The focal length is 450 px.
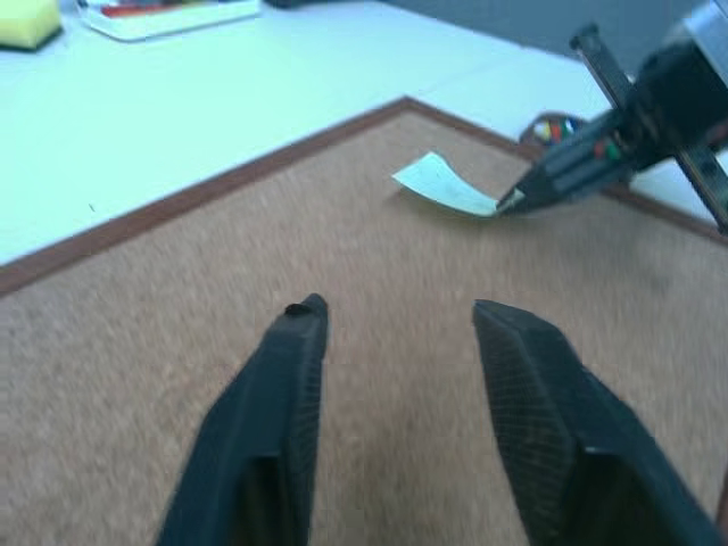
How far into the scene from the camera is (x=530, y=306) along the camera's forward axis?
215 mm

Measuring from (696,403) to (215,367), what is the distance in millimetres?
196

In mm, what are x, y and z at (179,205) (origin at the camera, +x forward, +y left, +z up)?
(249, 105, 40)

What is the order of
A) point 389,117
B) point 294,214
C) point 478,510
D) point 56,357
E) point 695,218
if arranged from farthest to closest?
point 389,117
point 695,218
point 294,214
point 56,357
point 478,510

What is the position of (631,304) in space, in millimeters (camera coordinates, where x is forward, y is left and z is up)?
(222, -134, -14)

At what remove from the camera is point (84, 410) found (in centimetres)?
15.5

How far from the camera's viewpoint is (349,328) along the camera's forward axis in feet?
0.639

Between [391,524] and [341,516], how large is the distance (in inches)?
0.62

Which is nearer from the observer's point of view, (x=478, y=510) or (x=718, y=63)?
(x=478, y=510)

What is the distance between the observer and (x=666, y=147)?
198 millimetres

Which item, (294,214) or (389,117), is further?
(389,117)

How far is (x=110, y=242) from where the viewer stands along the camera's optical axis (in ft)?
0.726

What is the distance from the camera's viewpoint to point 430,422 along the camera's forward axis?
6.50 inches

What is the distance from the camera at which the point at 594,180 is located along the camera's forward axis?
22.7cm

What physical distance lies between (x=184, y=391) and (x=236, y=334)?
0.103ft

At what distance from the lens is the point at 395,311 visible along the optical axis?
20.4 centimetres

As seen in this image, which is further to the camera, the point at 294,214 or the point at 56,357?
the point at 294,214

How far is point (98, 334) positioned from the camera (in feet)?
0.588

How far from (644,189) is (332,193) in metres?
0.233

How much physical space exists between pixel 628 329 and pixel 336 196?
6.73 inches

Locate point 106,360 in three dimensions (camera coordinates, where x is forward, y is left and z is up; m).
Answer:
(0.171, 0.101, -0.033)

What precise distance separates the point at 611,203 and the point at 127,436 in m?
0.302

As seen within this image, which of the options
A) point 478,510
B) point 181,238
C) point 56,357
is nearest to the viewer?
point 478,510
